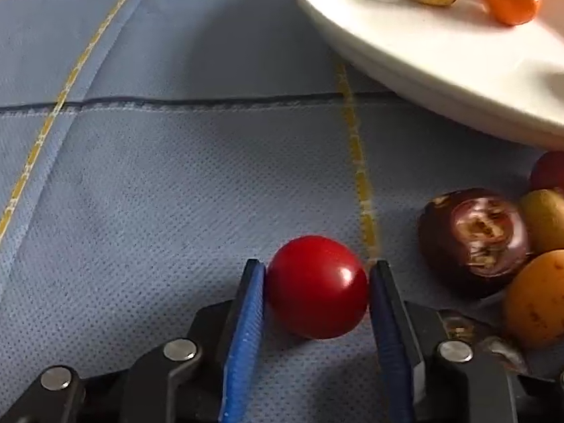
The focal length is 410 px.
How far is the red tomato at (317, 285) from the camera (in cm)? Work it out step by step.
Physical size ≈ 3.1 cm
Opposite edges: (317, 235), (317, 340)
Apparent size = 340 − 235 = 105 px
Distance = focal length × physical size ÷ apparent size = 410 × 3.1 ÷ 105 = 12.1 cm
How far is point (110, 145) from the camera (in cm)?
17.7
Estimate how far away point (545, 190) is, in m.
0.149
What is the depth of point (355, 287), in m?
0.115
